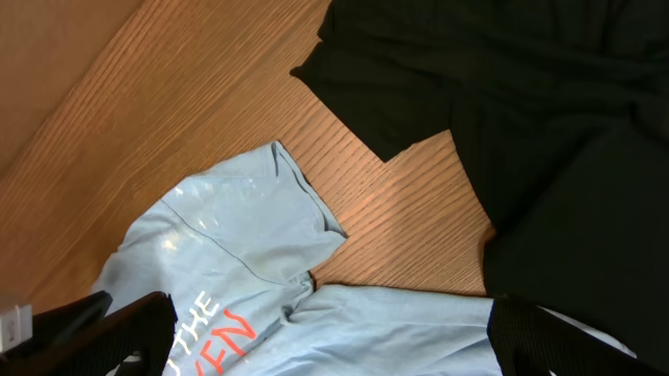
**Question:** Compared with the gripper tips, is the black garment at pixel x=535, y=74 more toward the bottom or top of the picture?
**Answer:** top

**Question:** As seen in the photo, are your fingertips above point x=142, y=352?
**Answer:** yes

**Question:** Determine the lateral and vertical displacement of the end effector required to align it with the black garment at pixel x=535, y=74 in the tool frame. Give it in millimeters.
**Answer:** right: 196 millimeters, up: 35 millimeters

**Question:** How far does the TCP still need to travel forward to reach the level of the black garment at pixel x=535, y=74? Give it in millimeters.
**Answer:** 271 millimeters

